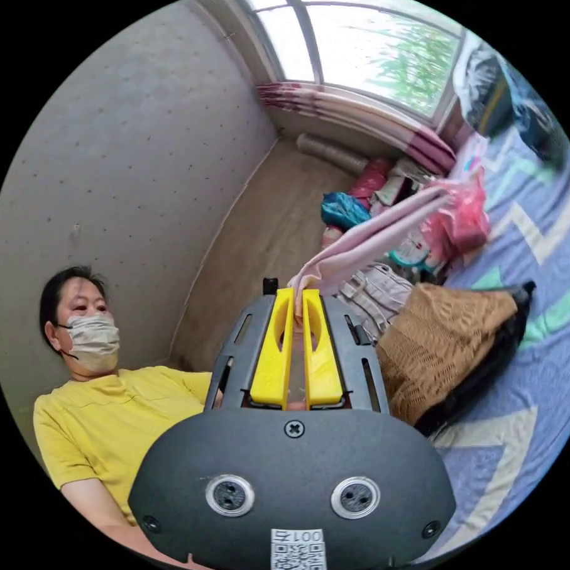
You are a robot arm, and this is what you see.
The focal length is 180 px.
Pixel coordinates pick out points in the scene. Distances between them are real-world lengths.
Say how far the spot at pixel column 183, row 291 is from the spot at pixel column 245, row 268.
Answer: Estimated: 0.95 meters.
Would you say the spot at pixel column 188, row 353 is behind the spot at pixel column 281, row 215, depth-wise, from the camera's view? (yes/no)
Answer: yes
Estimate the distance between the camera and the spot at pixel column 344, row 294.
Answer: About 0.92 meters from the camera.
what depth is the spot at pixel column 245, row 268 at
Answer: That's 2.06 meters.
